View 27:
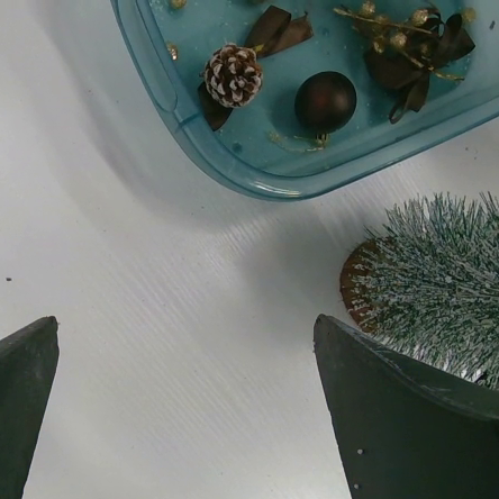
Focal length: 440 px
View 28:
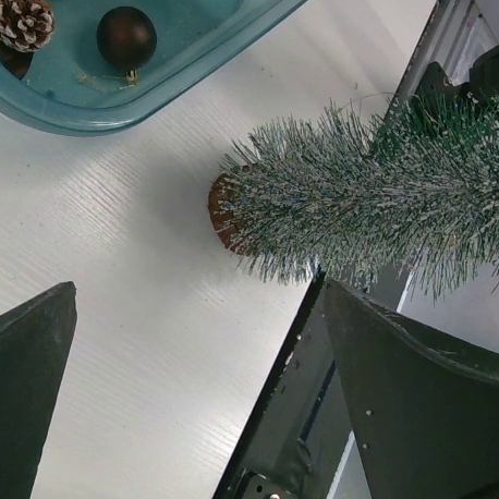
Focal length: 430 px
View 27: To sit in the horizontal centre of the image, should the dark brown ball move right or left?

Left.

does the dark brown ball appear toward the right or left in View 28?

Left.

